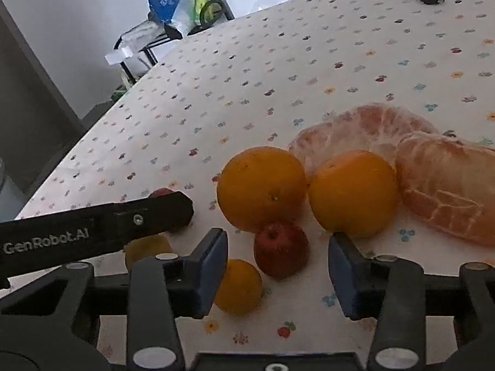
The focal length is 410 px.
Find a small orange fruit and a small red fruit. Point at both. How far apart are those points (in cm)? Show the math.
Small orange fruit: at (352, 191), depth ~ 16.2 cm
Small red fruit: at (281, 250), depth ~ 16.8 cm
Difference in the image plane ~ 3.8 cm
Depth difference = 16.8 - 16.2 = 0.6 cm
Total distance = sqrt(difference in the image plane**2 + depth difference**2) = sqrt(3.8**2 + 0.6**2) = 3.8 cm
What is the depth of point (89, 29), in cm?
222.2
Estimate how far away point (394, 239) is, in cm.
16.5
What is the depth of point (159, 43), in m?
1.949
